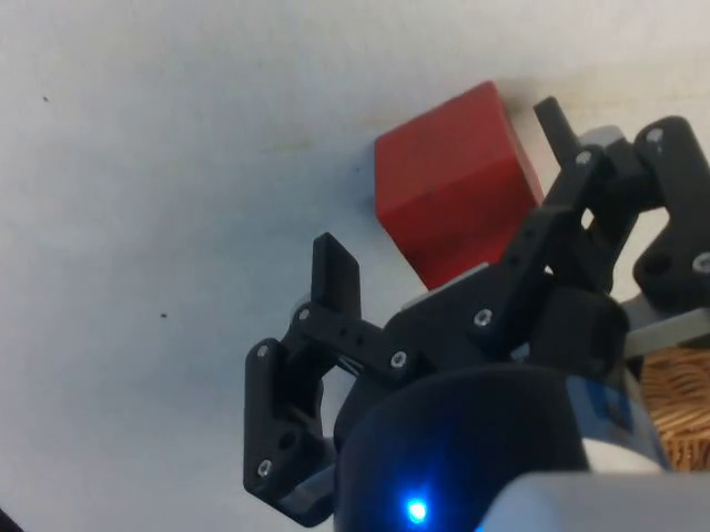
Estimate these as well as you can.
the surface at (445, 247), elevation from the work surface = 5.2 centimetres
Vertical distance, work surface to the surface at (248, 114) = 0.0 centimetres
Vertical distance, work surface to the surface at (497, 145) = 4.4 centimetres
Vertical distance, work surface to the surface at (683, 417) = 6.2 centimetres
